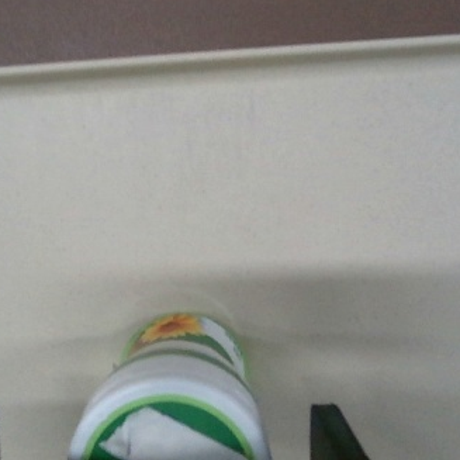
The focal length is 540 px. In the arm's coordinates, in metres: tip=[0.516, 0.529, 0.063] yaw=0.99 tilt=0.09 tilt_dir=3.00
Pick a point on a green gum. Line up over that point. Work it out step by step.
Green gum: at (169, 459)
Spot straight below the gripper: (156, 410)
Offset right in the image ≈ 0.005 m
Offset up in the image ≈ -0.008 m
Image right, in the arm's axes = (cos(yaw), sin(yaw)) = (cos(0.99), sin(0.99)) = (0.549, 0.836)
Image up, in the arm's axes = (-sin(yaw), cos(yaw)) = (-0.836, 0.549)
Move = offset right × image right + offset up × image up = 0.005 × (0.549, 0.836) + (-0.008) × (-0.836, 0.549) = (0.009, 0.000) m
Goal = tip + move = (0.516, 0.529) + (0.009, 0.000) = (0.525, 0.529) m
Length of the move = √(0.009² + 0.000²) = 0.009 m
Lined up to begin with (within 0.02 m)? 0.009 < 0.02, so yes
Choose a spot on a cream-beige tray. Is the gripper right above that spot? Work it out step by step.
Cream-beige tray: at (436, 194)
Spot straight below the gripper: (156, 410)
Offset right in the image ≈ 0.107 m
Offset up in the image ≈ 0.059 m
Image right, in the arm's axes = (cos(yaw), sin(yaw)) = (cos(0.99), sin(0.99)) = (0.549, 0.836)
Image up, in the arm's axes = (-sin(yaw), cos(yaw)) = (-0.836, 0.549)
Move = offset right × image right + offset up × image up = 0.107 × (0.549, 0.836) + 0.059 × (-0.836, 0.549) = (0.009, 0.122) m
Goal = tip + move = (0.516, 0.529) + (0.009, 0.122) = (0.525, 0.651) m
Length of the move = √(0.009² + 0.122²) = 0.122 m
Lined up (within 0.02 m)? 0.122 ≥ 0.02, so no
